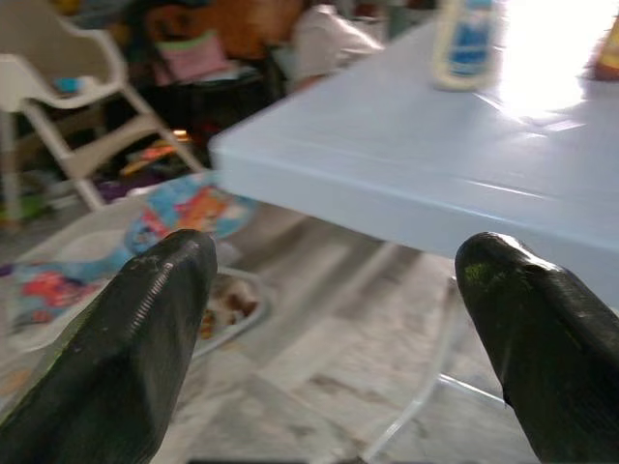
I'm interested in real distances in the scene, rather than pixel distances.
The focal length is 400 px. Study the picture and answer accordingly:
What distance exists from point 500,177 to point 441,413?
0.73 metres

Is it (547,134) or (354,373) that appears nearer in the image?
(547,134)

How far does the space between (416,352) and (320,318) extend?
26.3 cm

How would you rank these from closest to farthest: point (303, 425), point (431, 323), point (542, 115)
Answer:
point (542, 115) < point (303, 425) < point (431, 323)

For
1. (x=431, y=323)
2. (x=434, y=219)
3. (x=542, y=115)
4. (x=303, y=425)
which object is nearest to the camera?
(x=434, y=219)

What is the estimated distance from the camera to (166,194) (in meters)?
1.13

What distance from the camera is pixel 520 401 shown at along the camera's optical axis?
75 mm

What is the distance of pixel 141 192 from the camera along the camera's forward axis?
113.1cm

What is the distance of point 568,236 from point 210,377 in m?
0.91

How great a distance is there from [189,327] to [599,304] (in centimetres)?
7.7

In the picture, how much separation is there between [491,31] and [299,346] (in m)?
0.82

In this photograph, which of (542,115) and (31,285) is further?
(31,285)

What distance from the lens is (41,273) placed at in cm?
103.4

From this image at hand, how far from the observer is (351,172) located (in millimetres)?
285

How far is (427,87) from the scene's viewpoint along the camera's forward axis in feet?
1.25

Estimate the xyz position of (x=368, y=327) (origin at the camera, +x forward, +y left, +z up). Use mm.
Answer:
(1029, -144, -247)

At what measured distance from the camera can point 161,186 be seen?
1.14m

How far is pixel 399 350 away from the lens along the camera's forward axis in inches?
37.93

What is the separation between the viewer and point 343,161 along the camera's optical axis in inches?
11.66

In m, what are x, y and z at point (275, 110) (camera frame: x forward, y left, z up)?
(0.392, 0.037, 0.121)

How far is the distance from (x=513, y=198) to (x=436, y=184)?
47 millimetres

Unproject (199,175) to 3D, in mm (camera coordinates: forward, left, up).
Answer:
(1112, 319, 161)

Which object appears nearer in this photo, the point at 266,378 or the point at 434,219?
the point at 434,219
